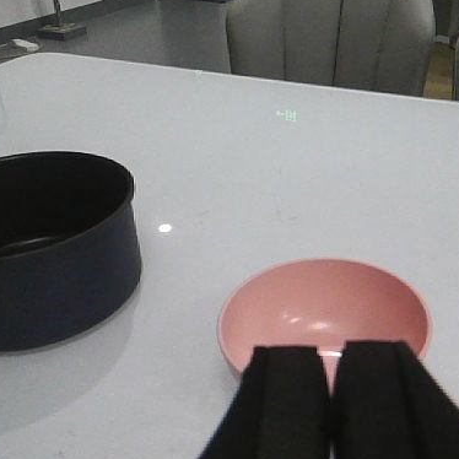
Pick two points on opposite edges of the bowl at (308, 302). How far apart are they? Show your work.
True size ≈ 13.3 cm
Edges: (221, 313), (430, 326)
Size in pixels = √((430 - 221)² + (326 - 313)²) = 209 px
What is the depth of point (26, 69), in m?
1.02
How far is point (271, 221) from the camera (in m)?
0.60
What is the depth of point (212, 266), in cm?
52.9
